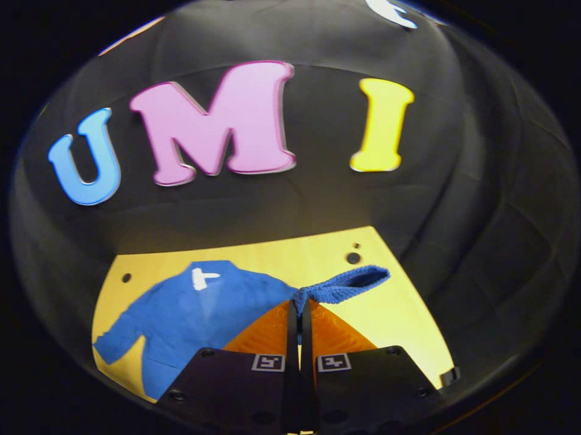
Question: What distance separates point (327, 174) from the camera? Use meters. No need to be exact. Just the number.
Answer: 0.49

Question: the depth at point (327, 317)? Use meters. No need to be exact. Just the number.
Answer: 0.10

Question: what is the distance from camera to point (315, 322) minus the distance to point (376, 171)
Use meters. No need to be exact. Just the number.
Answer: -0.41

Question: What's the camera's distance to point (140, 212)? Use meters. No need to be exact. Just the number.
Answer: 0.46

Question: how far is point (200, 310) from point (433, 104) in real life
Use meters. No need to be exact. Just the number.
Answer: 0.94

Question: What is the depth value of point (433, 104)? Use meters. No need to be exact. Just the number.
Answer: 0.36

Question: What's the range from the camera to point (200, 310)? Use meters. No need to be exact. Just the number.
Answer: 0.43

